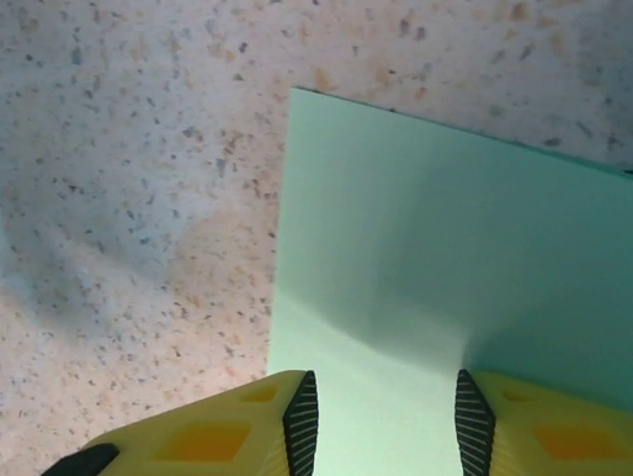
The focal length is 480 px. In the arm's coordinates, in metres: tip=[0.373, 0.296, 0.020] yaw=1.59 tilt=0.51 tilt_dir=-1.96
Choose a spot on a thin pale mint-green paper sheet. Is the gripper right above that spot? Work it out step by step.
Thin pale mint-green paper sheet: pixel (440, 249)
Going straight down, the gripper lands at: (406, 370)
Offset right in the picture ≈ 0.008 m
Offset up in the picture ≈ 0.028 m
Picture right, in the arm's axes = (cos(yaw), sin(yaw)) = (cos(1.59), sin(1.59)) = (-0.019, 1.000)
Picture up, in the arm's axes = (-sin(yaw), cos(yaw)) = (-1.000, -0.019)
Move = offset right × picture right + offset up × picture up = 0.008 × (-0.019, 1.000) + 0.028 × (-1.000, -0.019) = (-0.028, 0.007) m
Target = tip + move = (0.373, 0.296) + (-0.028, 0.007) = (0.345, 0.303) m
Length of the move = √((-0.028)² + 0.007²) = 0.029 m
Lined up (within 0.02 m)? 0.029 ≥ 0.02, so no
